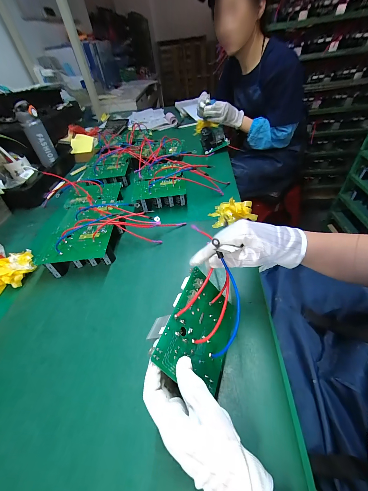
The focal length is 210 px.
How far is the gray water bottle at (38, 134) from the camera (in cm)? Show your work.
Endpoints: (18, 102), (53, 165)
Real size ≈ 27.7 cm
Size in the image = sqrt((53 - 18)^2 + (165 - 102)^2) = 72 px
Distance = focal length * real size / size in the image = 210 * 27.7 / 72 = 80.8 cm
